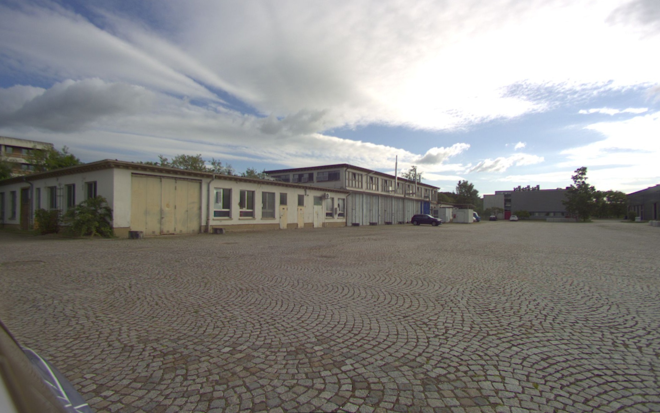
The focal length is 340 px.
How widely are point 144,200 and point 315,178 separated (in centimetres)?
2494

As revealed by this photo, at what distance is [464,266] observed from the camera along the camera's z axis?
8.81 metres

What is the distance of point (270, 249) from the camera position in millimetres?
14302

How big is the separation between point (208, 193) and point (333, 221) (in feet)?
56.0

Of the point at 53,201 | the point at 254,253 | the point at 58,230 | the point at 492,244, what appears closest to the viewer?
the point at 254,253

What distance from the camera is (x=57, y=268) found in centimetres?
897

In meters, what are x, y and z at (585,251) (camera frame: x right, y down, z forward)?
(11.01, 1.89, 14.50)

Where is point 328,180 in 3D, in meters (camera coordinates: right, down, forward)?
(0.41, -2.98, 42.42)

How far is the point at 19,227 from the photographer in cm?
2782

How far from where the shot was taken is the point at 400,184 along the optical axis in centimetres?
5776

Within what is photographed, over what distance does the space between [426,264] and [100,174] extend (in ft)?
64.3

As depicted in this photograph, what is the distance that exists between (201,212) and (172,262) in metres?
14.7

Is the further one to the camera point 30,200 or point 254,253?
point 30,200

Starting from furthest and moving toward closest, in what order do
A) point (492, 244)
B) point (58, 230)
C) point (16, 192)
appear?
1. point (16, 192)
2. point (58, 230)
3. point (492, 244)

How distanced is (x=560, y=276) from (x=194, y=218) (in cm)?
2155

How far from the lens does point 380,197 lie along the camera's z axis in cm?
4992

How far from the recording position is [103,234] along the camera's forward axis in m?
19.0

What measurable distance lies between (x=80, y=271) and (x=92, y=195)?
48.5 feet

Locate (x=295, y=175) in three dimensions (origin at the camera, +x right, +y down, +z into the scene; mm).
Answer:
(-3951, -3859, 45425)

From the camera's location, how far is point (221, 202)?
84.2 feet

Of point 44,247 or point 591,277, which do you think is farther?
point 44,247

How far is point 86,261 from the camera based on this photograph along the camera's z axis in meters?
10.5

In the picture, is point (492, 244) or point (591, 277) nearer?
point (591, 277)
